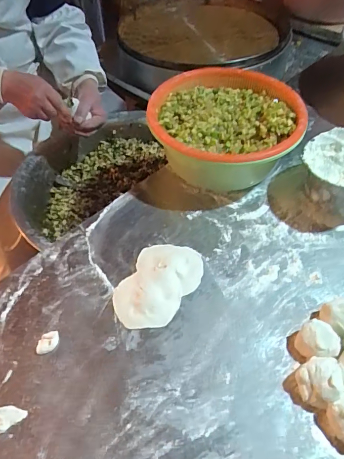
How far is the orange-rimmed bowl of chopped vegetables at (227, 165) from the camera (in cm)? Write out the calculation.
Opposite edges: (147, 122), (308, 122)
True size ~ 30.4 cm
Apparent size = 308 - 147 = 161 px
Focal length ~ 370 px
Distance = focal length * true size / apparent size = 370 * 30.4 / 161 = 69.9 cm
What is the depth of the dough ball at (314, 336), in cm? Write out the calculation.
Opposite edges: (294, 342), (340, 341)
True size ~ 6.1 cm
Apparent size = sqrt((340 - 294)**2 + (342 - 341)**2) = 46 px
Distance = focal length * true size / apparent size = 370 * 6.1 / 46 = 49.1 cm
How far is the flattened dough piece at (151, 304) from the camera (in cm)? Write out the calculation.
Opposite edges: (112, 298), (181, 298)
True size ~ 10.1 cm
Apparent size = 181 - 112 = 69 px
Distance = focal length * true size / apparent size = 370 * 10.1 / 69 = 54.2 cm
